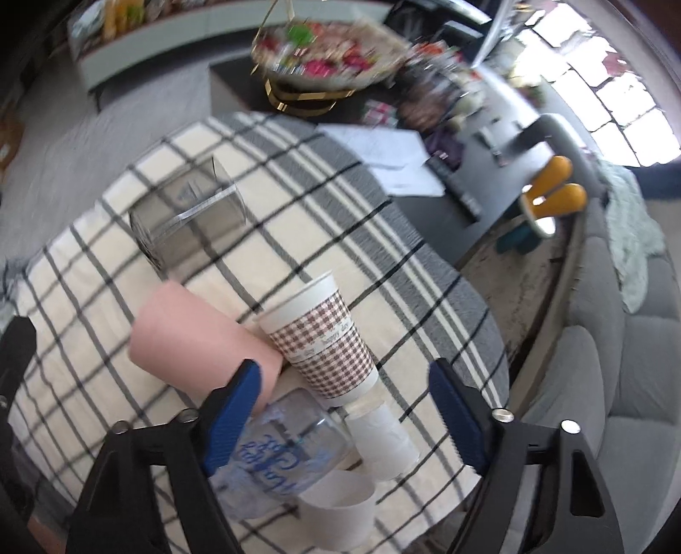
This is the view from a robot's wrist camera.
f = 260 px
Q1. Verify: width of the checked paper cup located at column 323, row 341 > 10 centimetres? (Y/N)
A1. N

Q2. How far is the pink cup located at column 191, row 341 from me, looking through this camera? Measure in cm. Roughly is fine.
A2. approx. 15 centimetres

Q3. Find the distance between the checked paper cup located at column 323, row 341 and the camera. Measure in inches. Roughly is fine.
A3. approx. 7 inches

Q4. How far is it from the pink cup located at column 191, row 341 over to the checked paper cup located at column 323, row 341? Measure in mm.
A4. approx. 90 millimetres

